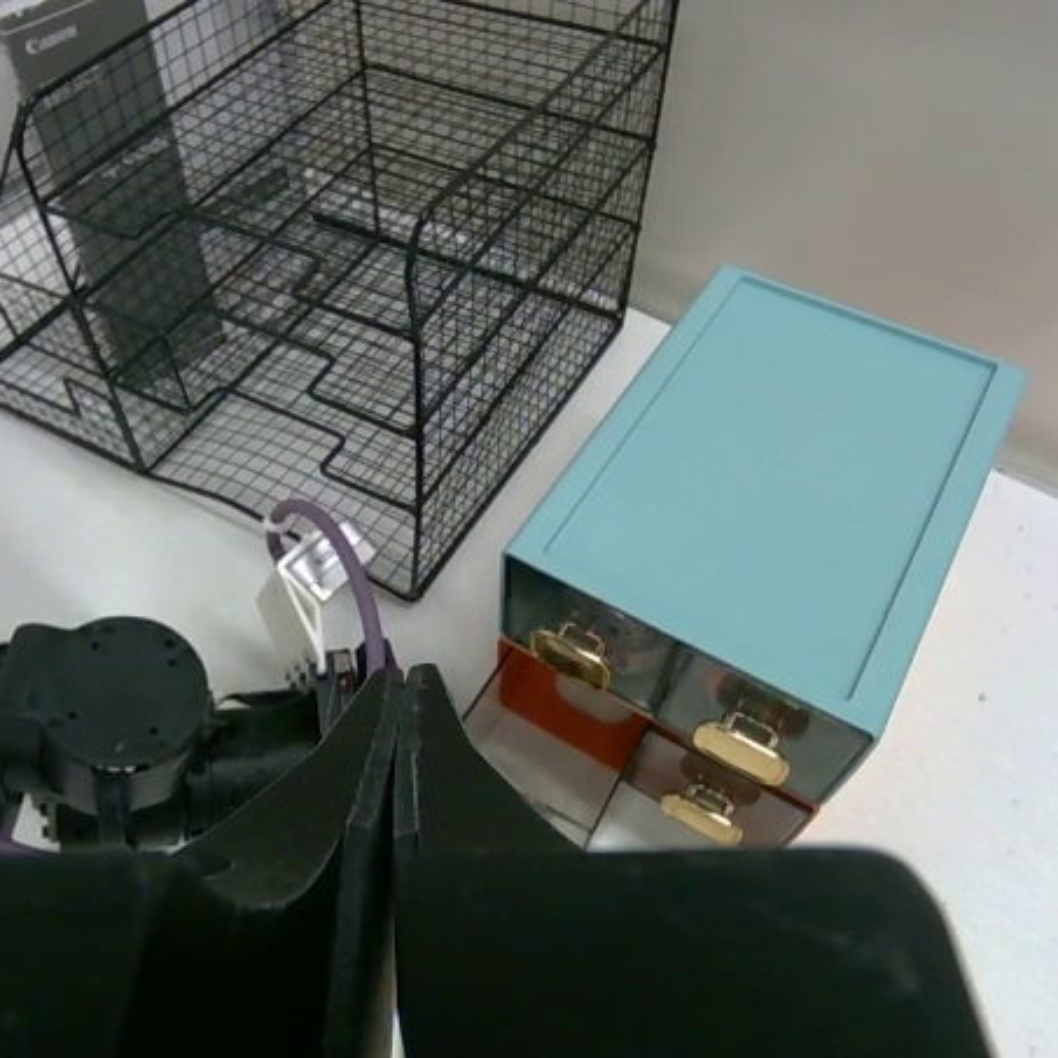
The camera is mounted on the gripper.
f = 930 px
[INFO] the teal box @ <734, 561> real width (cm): 15.9
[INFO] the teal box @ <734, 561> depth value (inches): 15.1
